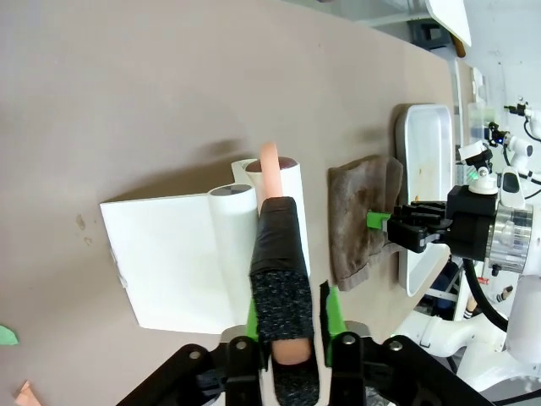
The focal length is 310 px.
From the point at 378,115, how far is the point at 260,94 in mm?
228

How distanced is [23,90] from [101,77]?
0.189 ft

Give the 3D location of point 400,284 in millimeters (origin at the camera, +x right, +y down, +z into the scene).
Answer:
(245, 145, 534)

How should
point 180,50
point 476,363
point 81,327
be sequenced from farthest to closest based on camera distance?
point 476,363 > point 180,50 > point 81,327

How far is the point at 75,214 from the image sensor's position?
17.9cm

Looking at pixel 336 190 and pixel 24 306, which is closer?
pixel 24 306

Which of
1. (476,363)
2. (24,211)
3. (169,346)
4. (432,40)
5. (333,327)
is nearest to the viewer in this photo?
(333,327)

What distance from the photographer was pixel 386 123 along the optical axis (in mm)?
443

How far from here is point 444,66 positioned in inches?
25.50

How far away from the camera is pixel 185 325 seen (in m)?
0.207

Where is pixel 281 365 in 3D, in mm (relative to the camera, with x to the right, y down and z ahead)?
(4, 60, 106)

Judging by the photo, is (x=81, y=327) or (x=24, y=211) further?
(x=81, y=327)

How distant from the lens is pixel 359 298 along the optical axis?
455 millimetres

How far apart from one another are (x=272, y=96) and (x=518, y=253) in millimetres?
304

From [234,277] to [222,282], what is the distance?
0.064 feet

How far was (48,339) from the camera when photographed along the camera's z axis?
0.167 meters

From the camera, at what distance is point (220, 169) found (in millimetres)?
255

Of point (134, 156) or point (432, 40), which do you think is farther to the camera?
point (432, 40)

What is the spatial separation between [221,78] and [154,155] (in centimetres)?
8.8

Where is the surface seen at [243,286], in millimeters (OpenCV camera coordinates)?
(-16, 44, 169)

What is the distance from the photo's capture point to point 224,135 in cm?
25.3

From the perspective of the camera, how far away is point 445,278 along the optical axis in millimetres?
1980

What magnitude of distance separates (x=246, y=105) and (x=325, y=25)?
0.165 metres
